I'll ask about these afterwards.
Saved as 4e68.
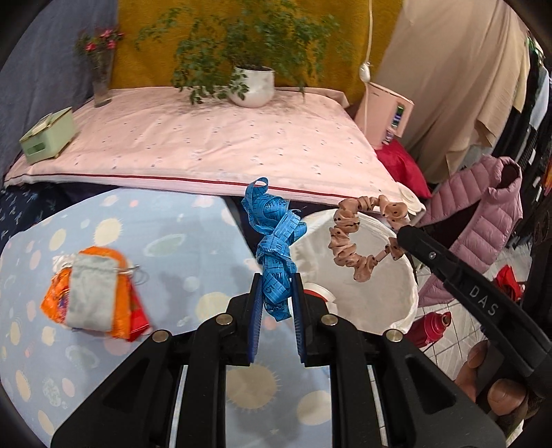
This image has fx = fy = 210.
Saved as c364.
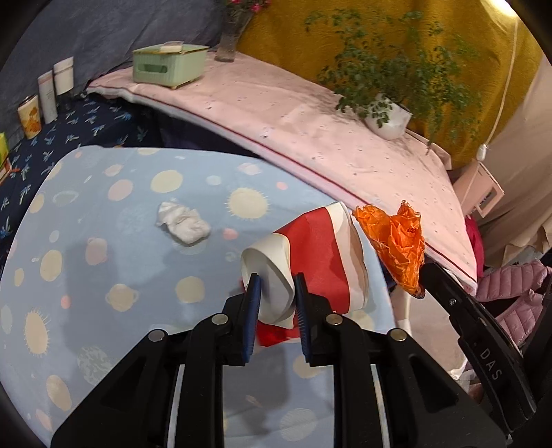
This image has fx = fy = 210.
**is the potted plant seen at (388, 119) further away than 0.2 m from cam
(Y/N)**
Y

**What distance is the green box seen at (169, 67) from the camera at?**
0.366 m

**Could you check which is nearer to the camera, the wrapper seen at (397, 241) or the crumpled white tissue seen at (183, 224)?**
The wrapper

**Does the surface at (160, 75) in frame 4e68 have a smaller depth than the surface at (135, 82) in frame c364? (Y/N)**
N

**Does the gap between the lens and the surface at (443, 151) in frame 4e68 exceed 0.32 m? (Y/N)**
Y

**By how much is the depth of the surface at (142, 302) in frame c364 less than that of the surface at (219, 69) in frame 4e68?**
0.338 m

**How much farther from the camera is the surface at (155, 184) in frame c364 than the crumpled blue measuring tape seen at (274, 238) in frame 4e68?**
0.169 m

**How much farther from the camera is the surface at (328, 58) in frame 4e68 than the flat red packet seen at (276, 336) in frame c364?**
0.441 m

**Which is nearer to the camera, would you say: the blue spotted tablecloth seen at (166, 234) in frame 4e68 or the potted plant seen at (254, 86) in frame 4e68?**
The blue spotted tablecloth

